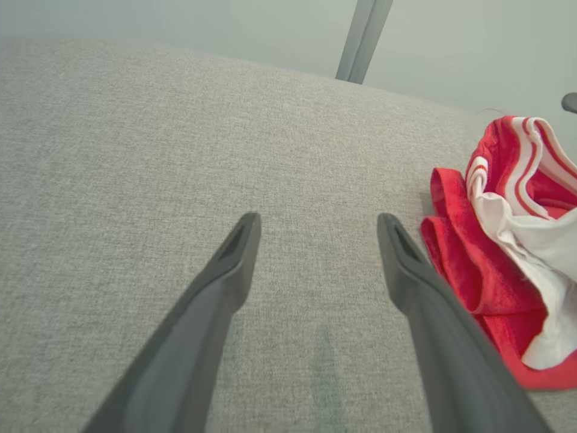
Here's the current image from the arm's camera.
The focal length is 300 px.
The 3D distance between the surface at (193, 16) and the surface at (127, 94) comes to 44.1cm.
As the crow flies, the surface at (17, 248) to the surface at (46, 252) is 1.4cm.
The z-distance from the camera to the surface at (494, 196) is 16.2cm.
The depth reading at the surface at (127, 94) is 25.4cm.
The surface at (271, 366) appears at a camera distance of 13.8cm.
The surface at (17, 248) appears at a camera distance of 15.0cm.
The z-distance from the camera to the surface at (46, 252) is 15.1cm.
